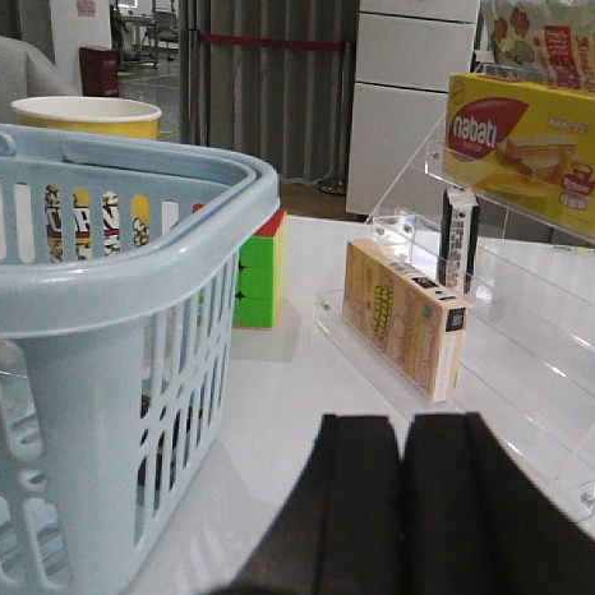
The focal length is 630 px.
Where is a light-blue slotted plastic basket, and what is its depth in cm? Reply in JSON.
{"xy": [109, 294], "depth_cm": 20.6}
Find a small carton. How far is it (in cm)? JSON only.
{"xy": [404, 312], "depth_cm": 49.6}
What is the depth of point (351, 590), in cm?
7.4
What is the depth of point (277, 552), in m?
0.078
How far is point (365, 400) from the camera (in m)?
0.487
